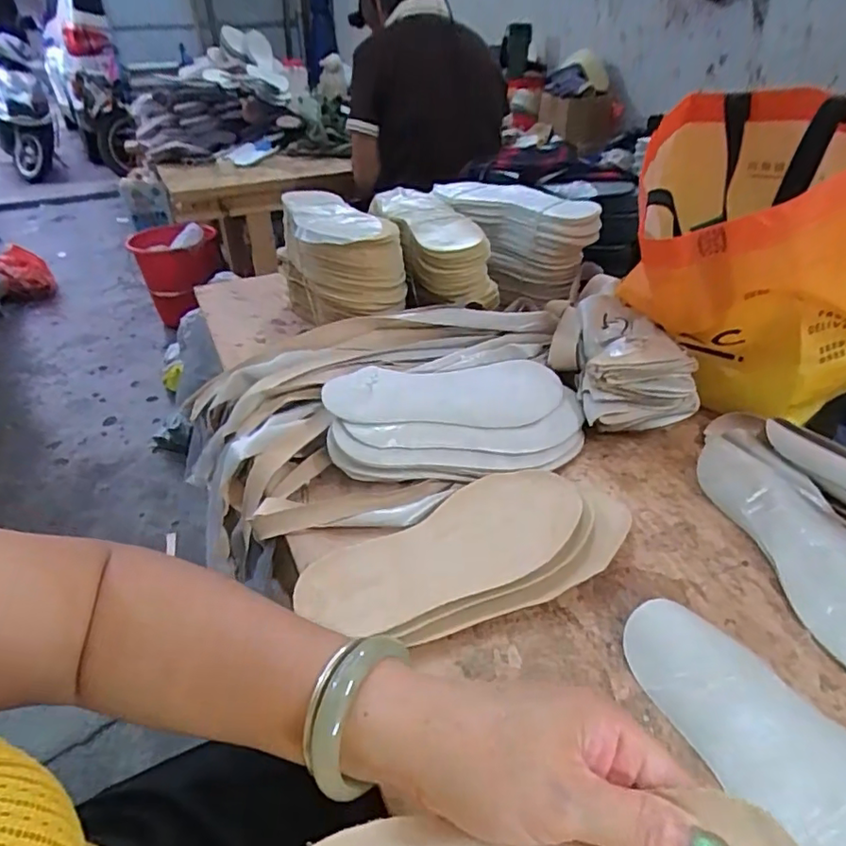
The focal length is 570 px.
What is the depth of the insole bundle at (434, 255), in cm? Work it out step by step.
Opposite edges: (373, 198), (497, 306)
Real span: about 21.5 cm
Apparent span = sqrt((497 - 373)^2 + (306 - 198)^2) = 164 px
Depth = focal length * real span / apparent span = 570 * 21.5 / 164 = 74.7 cm
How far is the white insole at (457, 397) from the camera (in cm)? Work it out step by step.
Opposite edges: (321, 393), (563, 393)
Real span: about 23.4 cm
Apparent span = 563 - 321 = 242 px
Depth = focal length * real span / apparent span = 570 * 23.4 / 242 = 55.1 cm
